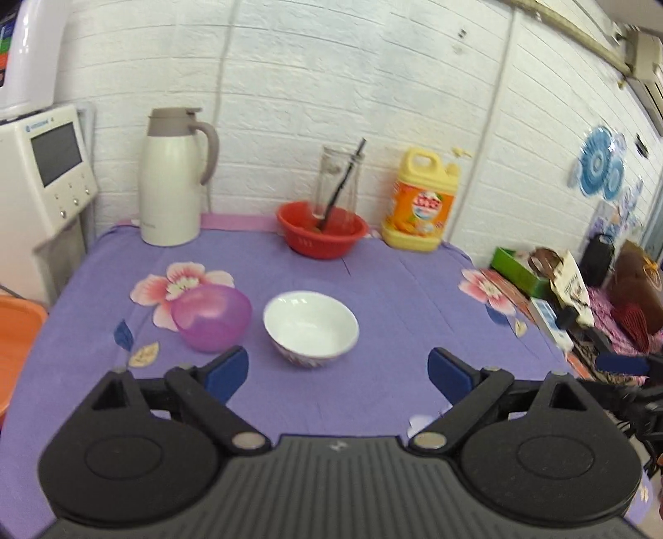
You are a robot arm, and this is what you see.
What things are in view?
A thermos jug, a purple bowl, a white bowl, a red basin with a clear container, a yellow jug, a white device with a dark screen, an orange item, blue wall decorations, a pile of assorted items and a black gripper are in view.
Please determine how far apart the thermos at <171, 182> and the purple bowl at <211, 317> are. In cm, please.
Approx. 25.6 cm.
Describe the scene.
A black gripper with two arms reaches toward a table covered in a purple floral cloth. On it are a white bowl, a purple bowl, a red basin holding a clear container, a pale thermos jug and a yellow jug. Behind it is a white brick-patterned wall, with a pile of assorted items off to the right.
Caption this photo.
A black gripper faces bowls and containers on a purple floral tablecloth.
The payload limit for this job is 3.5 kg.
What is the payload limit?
3.5 kg
